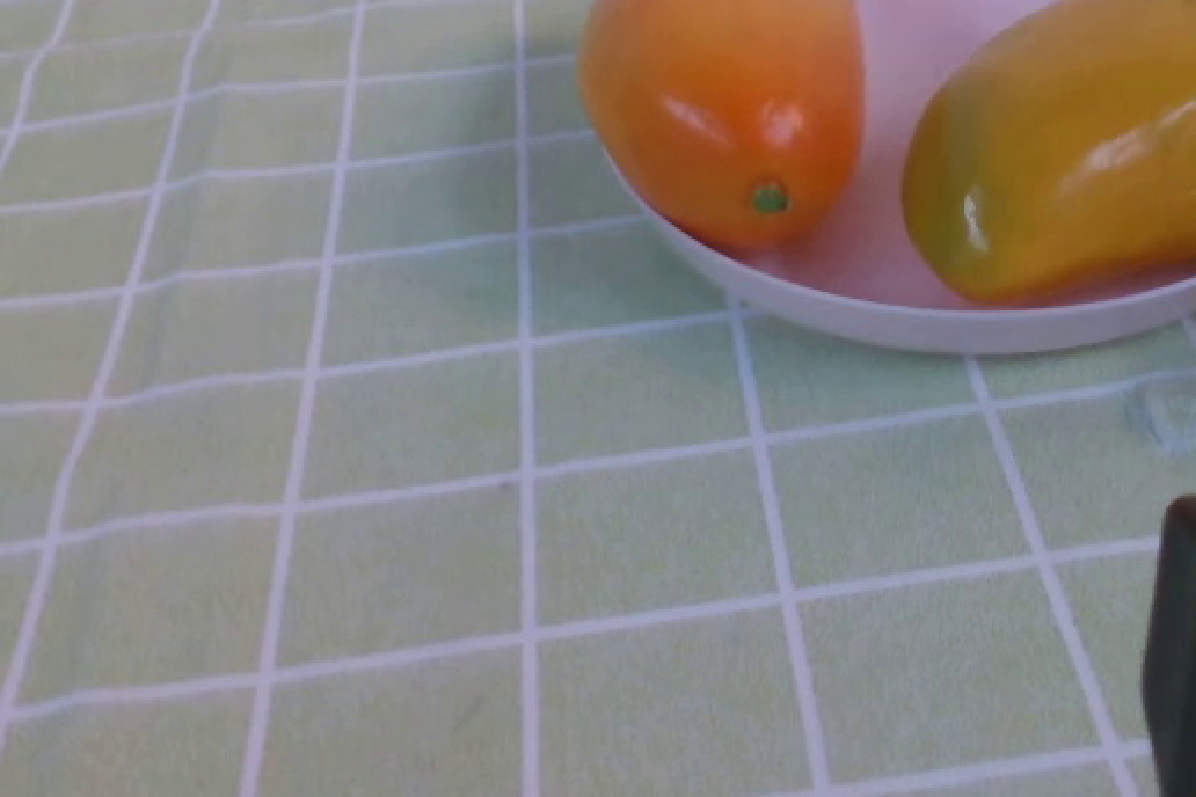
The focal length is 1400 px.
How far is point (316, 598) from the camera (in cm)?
26.8
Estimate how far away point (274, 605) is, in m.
0.267
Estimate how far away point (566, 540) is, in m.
0.272
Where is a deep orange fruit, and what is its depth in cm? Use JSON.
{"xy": [719, 56], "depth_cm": 28.6}
